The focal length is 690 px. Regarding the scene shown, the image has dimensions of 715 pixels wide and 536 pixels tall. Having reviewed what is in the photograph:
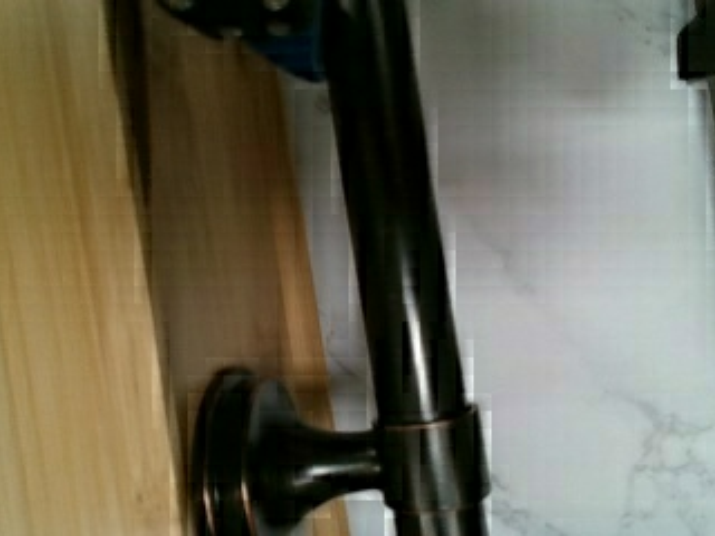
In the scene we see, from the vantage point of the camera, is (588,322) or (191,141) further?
(588,322)

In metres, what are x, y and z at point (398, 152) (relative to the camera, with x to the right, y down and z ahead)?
(0.009, -0.026, 0.156)

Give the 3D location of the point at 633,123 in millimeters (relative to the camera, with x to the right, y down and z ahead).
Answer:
(93, -49, 231)

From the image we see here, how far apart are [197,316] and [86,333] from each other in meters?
0.036

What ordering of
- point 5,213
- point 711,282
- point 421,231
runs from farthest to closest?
point 711,282 → point 421,231 → point 5,213

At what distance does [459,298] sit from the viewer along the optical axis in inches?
9.63

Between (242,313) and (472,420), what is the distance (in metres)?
0.068

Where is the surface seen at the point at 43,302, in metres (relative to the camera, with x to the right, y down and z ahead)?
(-0.057, 0.006, 0.126)

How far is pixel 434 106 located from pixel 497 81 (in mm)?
23

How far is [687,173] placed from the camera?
0.750ft

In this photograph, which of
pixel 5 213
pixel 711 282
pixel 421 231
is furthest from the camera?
pixel 711 282

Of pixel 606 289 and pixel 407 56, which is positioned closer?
pixel 407 56

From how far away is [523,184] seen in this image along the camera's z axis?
23.9 cm

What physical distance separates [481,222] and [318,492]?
0.120 m

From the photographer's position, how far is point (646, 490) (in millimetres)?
234

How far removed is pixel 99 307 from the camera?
4.90 inches

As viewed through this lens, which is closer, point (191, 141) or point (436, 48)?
point (191, 141)

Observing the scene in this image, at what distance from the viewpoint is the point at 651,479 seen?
0.234 m

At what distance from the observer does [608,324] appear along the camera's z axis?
235mm

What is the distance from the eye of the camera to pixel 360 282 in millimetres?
162

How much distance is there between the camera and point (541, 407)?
0.240 metres

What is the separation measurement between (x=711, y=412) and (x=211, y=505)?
0.171 metres

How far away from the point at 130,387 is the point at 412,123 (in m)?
0.083
